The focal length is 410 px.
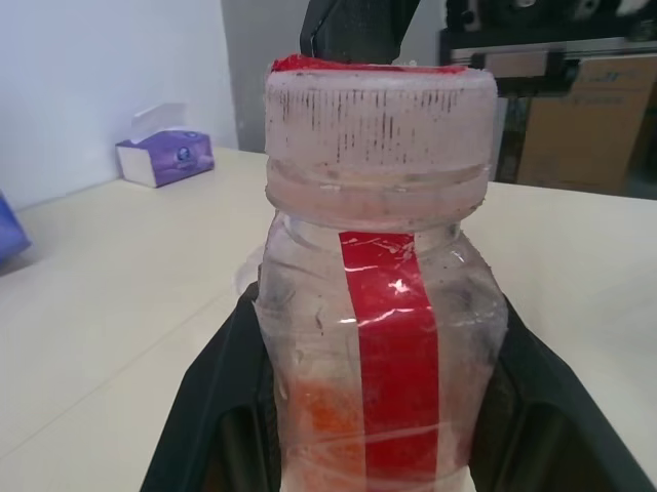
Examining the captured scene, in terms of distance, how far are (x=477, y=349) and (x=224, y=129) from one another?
33.74 inches

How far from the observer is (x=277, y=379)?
65 mm

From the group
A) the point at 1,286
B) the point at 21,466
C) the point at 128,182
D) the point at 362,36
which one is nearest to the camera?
the point at 362,36

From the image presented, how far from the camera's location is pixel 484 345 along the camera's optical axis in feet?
0.202

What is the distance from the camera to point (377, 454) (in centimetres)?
6.4

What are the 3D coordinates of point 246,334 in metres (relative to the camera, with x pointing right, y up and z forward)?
(-0.014, -0.015, 0.069)

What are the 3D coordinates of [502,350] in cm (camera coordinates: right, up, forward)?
(2.8, -1.7, 6.5)

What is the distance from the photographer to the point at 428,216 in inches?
2.42

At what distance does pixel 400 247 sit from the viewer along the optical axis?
0.062m

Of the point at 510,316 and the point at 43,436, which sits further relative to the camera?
the point at 43,436

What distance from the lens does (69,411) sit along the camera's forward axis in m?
0.248

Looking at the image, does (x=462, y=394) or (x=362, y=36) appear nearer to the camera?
(x=462, y=394)

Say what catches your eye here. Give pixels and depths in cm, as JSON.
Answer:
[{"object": "red strip", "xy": [395, 339], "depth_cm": 5.7}]

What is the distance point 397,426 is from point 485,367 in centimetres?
1.6

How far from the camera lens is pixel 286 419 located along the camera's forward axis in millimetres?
66

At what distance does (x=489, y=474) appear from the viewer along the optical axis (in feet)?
0.213
